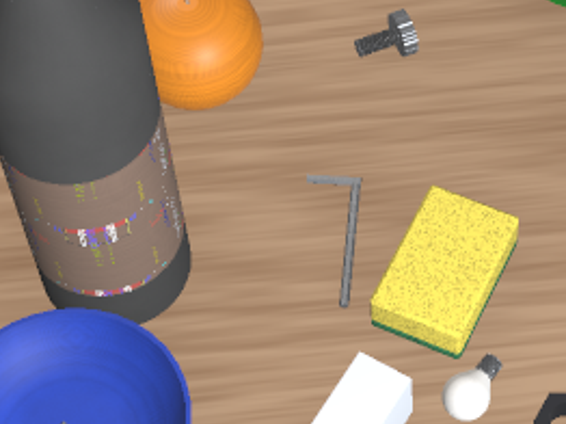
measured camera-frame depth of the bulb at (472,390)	1.02 m.
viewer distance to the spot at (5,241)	1.12 m.
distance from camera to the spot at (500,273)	1.08 m.
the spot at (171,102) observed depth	1.13 m.
